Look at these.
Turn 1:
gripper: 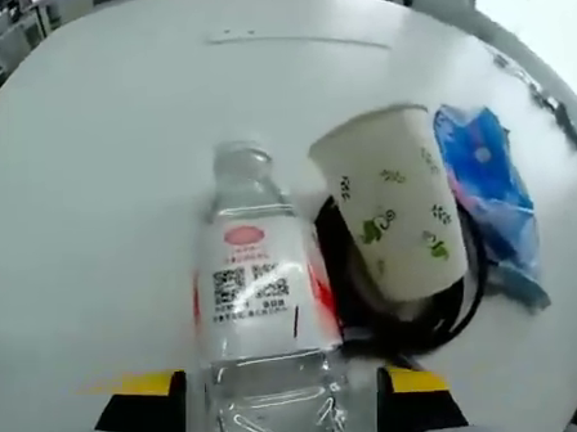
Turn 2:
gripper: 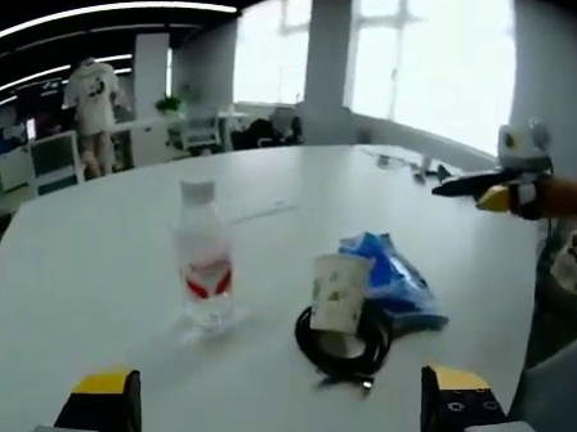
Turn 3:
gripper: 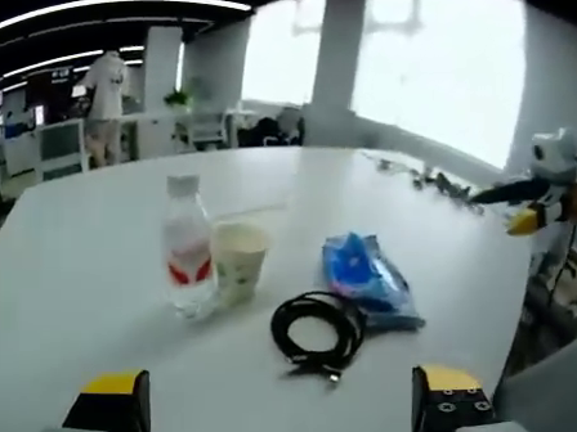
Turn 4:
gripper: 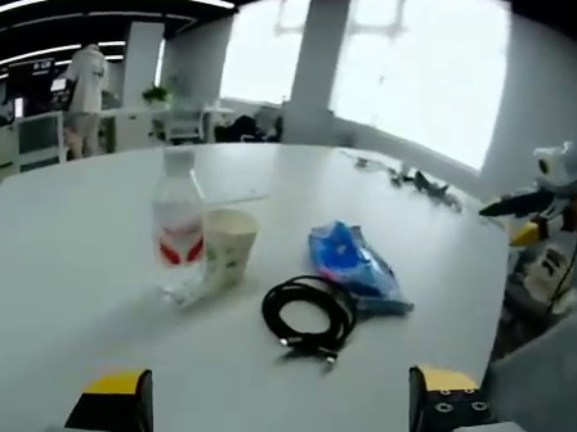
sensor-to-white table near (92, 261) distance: 32.0 centimetres
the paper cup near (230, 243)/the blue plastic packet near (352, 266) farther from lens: The blue plastic packet
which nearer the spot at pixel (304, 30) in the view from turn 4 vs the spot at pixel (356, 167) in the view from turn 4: The spot at pixel (356, 167) in the view from turn 4
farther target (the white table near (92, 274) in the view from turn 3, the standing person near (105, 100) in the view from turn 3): The standing person
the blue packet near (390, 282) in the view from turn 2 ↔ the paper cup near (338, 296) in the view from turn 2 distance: 10.4 centimetres
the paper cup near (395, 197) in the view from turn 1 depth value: 10.5 centimetres
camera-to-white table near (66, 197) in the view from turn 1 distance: 15.6 centimetres
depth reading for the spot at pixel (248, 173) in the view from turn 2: 87.2 centimetres
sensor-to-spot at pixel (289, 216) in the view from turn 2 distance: 59.5 centimetres
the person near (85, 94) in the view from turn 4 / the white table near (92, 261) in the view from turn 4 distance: 231.7 centimetres
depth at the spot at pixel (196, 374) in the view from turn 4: 21.3 centimetres
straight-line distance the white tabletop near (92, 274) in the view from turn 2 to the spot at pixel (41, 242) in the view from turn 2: 24.0 centimetres
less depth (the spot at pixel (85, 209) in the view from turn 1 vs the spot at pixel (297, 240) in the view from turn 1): The spot at pixel (297, 240) in the view from turn 1
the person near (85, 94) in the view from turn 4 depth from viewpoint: 171.2 centimetres
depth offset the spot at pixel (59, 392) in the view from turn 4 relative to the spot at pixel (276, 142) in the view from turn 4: -258.9 centimetres
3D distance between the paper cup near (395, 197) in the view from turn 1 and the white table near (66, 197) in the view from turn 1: 21.5 centimetres
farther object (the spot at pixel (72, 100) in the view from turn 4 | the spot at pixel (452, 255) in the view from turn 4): The spot at pixel (72, 100) in the view from turn 4
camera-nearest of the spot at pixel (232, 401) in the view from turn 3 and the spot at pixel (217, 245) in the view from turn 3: The spot at pixel (232, 401) in the view from turn 3
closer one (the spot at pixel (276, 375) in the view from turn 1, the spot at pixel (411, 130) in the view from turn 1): The spot at pixel (276, 375) in the view from turn 1
